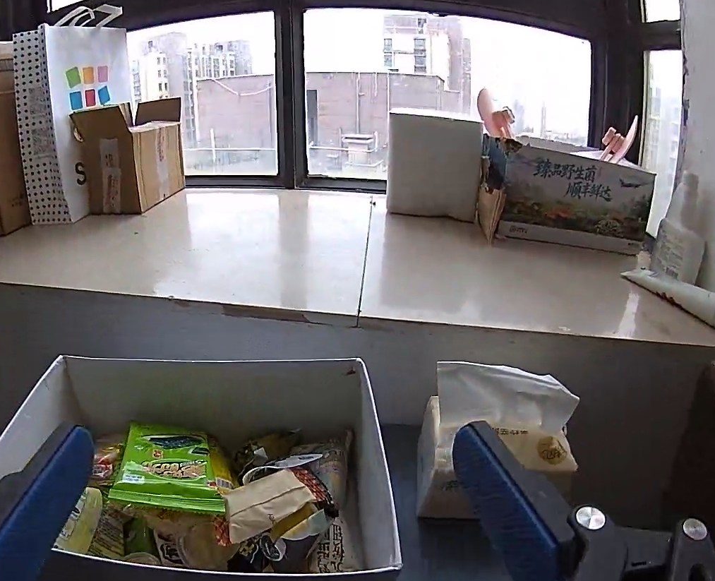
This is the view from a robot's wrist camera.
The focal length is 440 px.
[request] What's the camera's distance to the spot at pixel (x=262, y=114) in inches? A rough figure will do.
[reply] 35
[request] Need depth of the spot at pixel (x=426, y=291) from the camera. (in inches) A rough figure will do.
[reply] 19
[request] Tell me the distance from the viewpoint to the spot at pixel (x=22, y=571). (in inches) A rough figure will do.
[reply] 2
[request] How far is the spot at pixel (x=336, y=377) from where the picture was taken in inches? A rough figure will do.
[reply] 15
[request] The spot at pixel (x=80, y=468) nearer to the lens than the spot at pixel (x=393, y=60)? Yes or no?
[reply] yes
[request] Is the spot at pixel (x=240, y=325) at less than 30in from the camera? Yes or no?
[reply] yes
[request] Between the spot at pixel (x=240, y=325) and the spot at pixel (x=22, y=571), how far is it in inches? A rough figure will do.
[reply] 16
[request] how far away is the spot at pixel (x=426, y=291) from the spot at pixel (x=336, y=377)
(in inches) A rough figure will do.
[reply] 7
